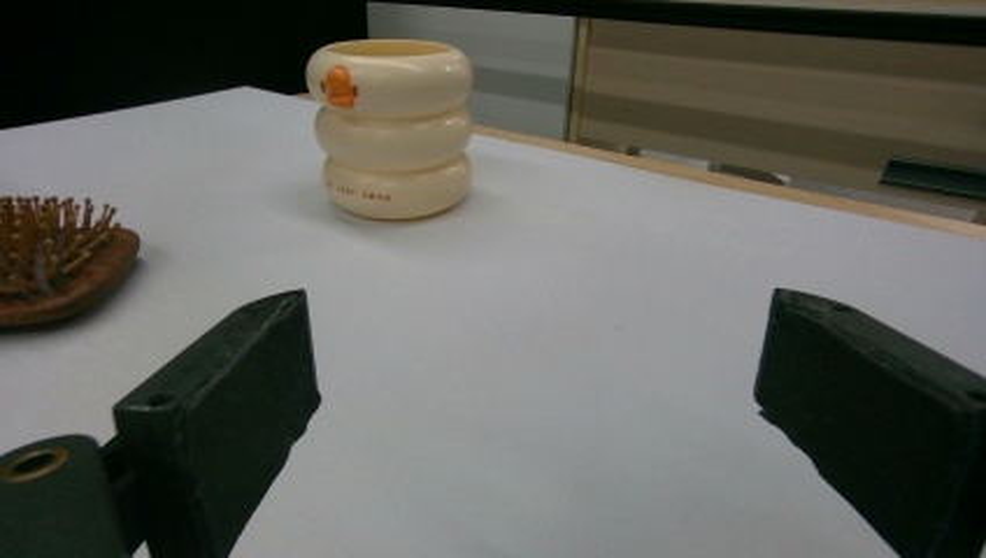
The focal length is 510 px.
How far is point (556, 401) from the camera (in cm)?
19.7
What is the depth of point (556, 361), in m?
0.217
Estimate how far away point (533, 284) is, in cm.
26.8
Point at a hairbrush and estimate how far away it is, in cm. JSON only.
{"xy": [66, 249], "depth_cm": 23.4}
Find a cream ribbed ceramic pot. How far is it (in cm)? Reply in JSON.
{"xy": [391, 87], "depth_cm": 28.0}
